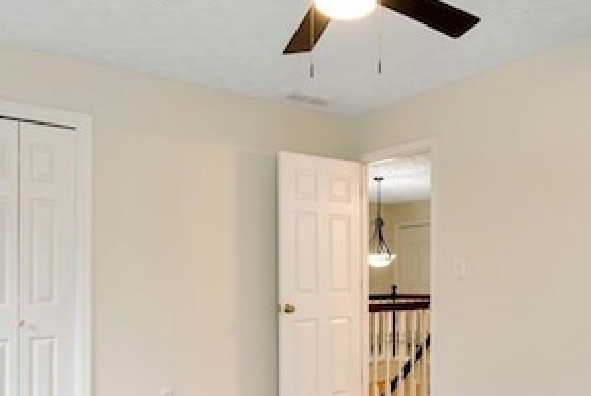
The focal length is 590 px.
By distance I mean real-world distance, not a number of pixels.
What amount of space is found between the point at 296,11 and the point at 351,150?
6.49 ft

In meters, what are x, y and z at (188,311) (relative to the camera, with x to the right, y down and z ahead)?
(-0.70, 0.76, 3.89)

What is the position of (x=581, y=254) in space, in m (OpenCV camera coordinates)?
(1.58, 0.31, 3.16)

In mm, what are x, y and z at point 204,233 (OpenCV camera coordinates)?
(-598, 256, 4022)

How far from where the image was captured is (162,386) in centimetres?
372

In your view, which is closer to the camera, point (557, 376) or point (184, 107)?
point (557, 376)

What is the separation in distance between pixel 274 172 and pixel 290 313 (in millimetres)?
1029

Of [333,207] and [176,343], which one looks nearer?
[176,343]

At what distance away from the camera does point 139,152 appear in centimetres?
384

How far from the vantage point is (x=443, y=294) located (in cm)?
392

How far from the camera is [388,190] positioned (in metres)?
8.21

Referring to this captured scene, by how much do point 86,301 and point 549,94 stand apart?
293 cm

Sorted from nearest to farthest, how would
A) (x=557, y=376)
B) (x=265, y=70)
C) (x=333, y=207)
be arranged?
(x=557, y=376), (x=265, y=70), (x=333, y=207)

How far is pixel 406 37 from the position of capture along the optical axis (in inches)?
131

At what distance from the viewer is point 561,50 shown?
11.1 feet

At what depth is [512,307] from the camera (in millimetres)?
3476

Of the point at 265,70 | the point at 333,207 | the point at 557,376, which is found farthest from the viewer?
the point at 333,207

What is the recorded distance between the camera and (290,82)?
4034 millimetres

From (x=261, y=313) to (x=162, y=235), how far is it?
914 millimetres

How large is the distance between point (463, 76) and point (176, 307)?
7.82 feet

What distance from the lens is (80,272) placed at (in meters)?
3.53

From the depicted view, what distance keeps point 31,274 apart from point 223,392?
143cm

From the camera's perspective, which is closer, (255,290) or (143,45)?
(143,45)
